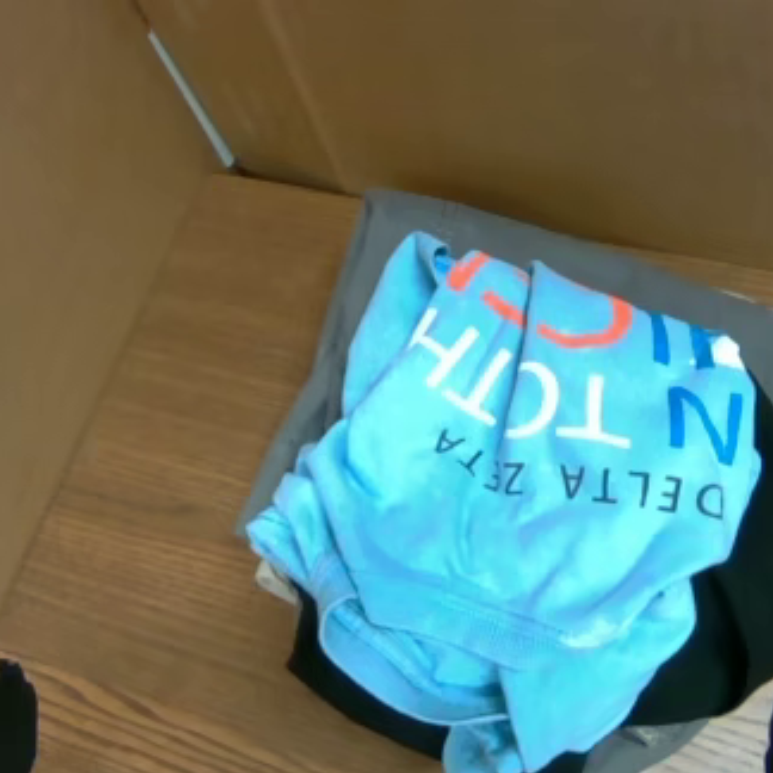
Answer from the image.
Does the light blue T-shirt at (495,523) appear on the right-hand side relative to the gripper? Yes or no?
yes

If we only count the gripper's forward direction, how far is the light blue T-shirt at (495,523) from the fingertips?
20.9 cm

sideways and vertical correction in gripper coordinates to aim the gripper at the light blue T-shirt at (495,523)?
3.8 cm to the right, then 10.8 cm down

